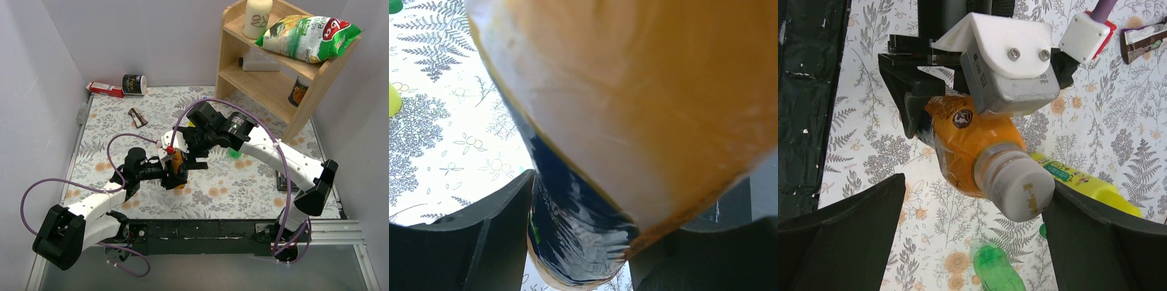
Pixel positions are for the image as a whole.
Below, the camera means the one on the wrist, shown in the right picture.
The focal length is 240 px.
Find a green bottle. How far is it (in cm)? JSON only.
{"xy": [997, 268], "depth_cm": 37.2}
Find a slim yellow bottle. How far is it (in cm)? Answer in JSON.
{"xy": [1082, 182], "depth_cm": 29.0}
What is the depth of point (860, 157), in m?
0.35
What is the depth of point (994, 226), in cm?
43.3
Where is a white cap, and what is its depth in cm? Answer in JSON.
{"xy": [1022, 188], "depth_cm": 10.8}
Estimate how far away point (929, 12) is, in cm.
16.8
